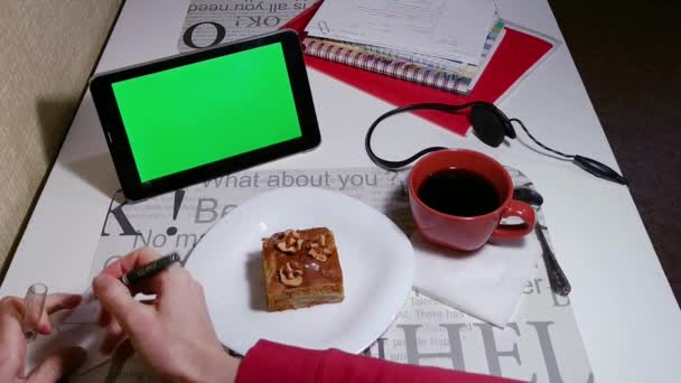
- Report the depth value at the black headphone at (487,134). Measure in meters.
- 0.890 m
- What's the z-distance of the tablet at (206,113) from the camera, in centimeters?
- 83.7 cm
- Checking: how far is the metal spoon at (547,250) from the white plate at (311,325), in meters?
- 0.224 m
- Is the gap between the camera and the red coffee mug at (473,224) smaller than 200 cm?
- yes
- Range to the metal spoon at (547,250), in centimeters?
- 78.9 cm
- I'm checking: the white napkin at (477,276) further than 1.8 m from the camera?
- no
